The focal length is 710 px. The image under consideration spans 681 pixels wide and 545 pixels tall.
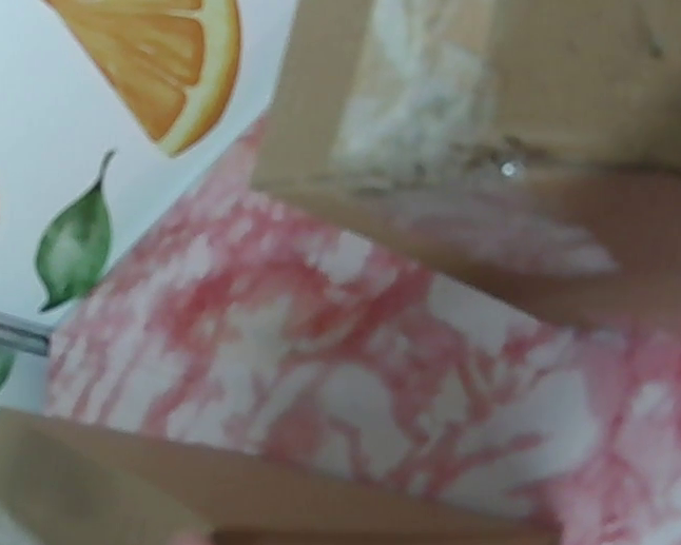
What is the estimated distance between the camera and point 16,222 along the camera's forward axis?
0.675m

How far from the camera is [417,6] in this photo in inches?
6.13

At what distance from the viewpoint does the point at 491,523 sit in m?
0.257

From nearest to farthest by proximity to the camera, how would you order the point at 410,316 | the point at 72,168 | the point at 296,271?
1. the point at 410,316
2. the point at 296,271
3. the point at 72,168

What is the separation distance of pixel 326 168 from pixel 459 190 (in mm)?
38

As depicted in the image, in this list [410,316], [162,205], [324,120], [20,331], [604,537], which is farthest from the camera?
[20,331]

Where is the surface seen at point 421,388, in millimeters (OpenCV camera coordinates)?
(42, 57, 350)

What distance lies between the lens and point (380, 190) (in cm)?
15.8

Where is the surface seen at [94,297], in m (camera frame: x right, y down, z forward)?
(-0.263, 0.027, 0.723)

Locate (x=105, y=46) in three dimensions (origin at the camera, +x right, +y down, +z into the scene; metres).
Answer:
(-0.179, -0.180, 0.512)

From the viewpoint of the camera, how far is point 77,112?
56.3 centimetres

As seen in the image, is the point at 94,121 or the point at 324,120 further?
the point at 94,121

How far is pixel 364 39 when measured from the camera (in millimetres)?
170

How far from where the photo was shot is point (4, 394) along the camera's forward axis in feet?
2.653

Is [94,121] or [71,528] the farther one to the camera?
[94,121]

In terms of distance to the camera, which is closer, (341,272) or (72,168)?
(341,272)

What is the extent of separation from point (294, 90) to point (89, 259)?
2.028 feet

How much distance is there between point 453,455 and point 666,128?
243 mm

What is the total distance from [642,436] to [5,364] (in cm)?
79.8

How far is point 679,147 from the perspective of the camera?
0.333ft

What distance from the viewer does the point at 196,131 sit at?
0.606 m

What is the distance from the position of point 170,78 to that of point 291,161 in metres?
0.412

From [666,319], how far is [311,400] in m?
0.245
